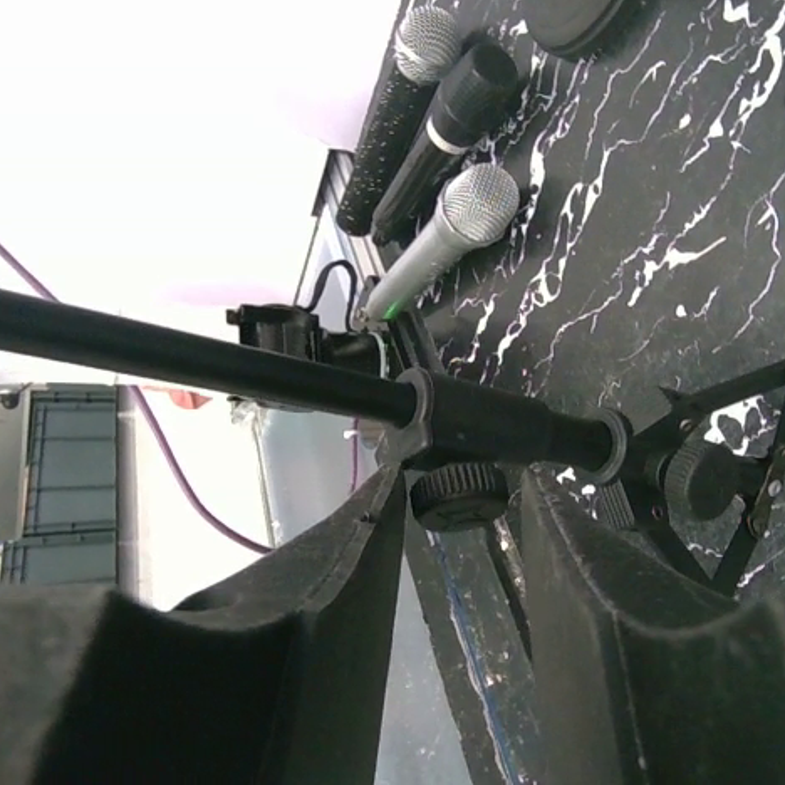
Q: Measured only along the gripper's pointing direction, how far away from the fingertips is the black microphone at column 473, row 96 in cm?
A: 33.7
Q: Lateral offset, tool tip to the black microphone at column 473, row 96 in cm? Use signs: + is right.
A: 0.4
